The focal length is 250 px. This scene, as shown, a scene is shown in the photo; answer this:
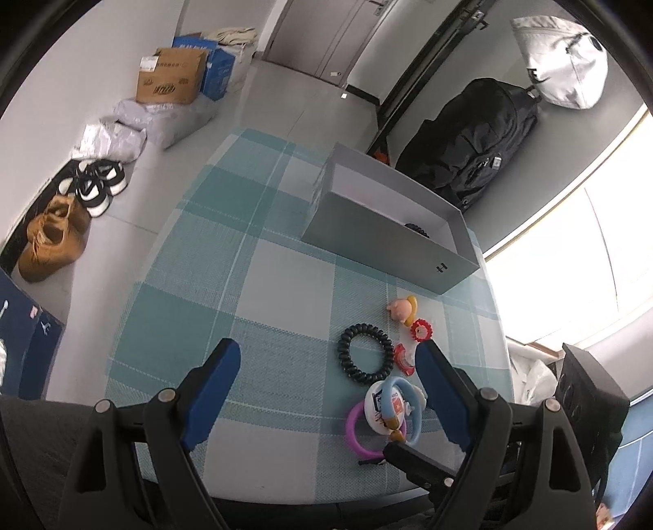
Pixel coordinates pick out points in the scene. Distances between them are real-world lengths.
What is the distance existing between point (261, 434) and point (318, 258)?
0.498 feet

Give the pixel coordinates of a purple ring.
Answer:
[356,432]

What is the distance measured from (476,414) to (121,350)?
0.19m

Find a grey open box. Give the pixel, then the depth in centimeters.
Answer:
[391,241], 21.3 centimeters

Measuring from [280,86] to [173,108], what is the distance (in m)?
1.03

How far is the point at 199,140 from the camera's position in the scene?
0.80m

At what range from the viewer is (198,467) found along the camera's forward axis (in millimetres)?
104

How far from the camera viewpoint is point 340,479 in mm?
133

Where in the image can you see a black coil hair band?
(364, 353)

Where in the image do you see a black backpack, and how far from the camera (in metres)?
(473, 151), 0.419 metres

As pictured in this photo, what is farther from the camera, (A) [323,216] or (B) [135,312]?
(A) [323,216]

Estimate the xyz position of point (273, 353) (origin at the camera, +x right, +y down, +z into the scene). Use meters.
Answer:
(-0.036, 0.052, 0.165)

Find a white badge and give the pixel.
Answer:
(371, 413)

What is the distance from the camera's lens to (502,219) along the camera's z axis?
0.44 m

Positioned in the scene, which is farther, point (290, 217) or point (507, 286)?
point (507, 286)

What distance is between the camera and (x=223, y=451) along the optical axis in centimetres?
11.7

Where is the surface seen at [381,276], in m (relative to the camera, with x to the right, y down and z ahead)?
(0.055, -0.002, 0.248)

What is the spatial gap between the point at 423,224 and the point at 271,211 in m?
0.20

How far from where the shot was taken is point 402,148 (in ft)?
3.49

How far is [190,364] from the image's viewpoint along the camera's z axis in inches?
5.33

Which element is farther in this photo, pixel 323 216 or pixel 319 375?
pixel 323 216

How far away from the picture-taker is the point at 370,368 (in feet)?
0.62
